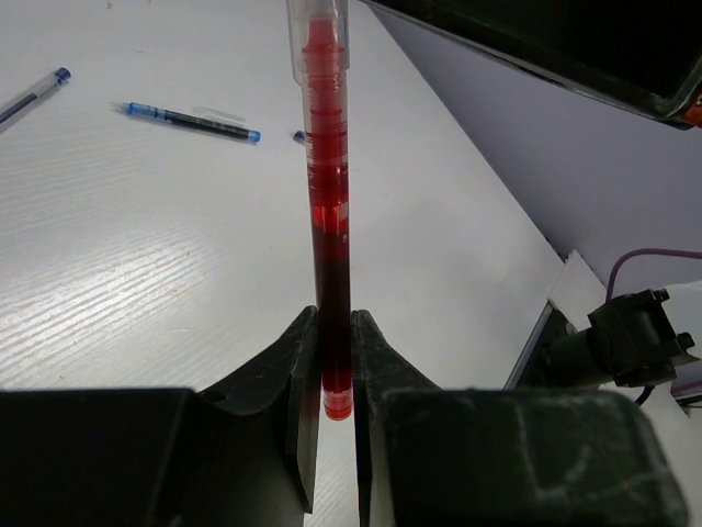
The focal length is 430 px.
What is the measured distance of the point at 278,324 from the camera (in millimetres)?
322

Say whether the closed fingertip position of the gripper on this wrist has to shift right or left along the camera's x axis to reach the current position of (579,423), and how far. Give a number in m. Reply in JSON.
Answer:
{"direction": "right", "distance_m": 0.023}

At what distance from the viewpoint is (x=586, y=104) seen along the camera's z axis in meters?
0.640

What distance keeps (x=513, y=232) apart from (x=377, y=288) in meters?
0.324

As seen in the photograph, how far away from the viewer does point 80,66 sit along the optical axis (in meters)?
0.322

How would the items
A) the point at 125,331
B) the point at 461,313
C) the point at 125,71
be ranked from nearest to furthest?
the point at 125,331 < the point at 125,71 < the point at 461,313

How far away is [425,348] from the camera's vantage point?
405mm

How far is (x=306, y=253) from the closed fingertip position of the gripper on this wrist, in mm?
227

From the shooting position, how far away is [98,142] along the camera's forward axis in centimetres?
30.2

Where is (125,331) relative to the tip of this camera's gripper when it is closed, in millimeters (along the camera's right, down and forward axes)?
(-132, 21, 107)

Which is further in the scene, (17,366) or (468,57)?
(468,57)

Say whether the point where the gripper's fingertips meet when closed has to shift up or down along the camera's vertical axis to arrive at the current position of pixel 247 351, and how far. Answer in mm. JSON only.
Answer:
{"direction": "down", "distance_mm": 41}

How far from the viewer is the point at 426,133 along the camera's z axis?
2.015ft

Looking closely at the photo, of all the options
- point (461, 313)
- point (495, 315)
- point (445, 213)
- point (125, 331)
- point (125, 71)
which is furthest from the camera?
point (445, 213)

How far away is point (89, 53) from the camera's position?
333mm

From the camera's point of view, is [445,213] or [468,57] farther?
[468,57]

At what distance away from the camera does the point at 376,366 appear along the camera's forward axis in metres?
0.092

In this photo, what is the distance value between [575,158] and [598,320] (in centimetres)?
34.1

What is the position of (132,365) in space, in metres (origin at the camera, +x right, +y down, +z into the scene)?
(-0.130, 0.056, 0.250)

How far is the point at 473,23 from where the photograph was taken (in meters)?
0.085

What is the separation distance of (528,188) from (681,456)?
46.3cm

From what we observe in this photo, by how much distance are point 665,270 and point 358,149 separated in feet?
1.757

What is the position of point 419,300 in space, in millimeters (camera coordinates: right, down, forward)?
(66, 31, 433)

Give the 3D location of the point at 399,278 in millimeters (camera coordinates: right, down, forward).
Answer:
(46, 9, 430)

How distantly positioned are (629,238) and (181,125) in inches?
26.41

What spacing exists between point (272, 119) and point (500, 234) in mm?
353

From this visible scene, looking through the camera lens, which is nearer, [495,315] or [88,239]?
[88,239]
